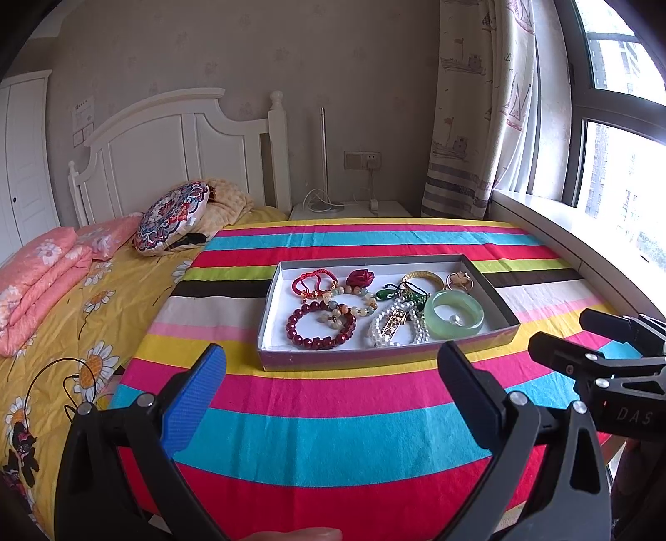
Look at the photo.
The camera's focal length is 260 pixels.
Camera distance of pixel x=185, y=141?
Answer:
That's 97.6 cm.
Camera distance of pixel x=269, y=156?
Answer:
That's 107.0 cm.
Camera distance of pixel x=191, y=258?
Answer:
That's 81.1 cm.
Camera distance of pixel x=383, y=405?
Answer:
That's 20.7 cm.
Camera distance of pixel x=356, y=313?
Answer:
That's 29.6 cm.
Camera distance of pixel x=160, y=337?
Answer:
That's 27.7 cm.
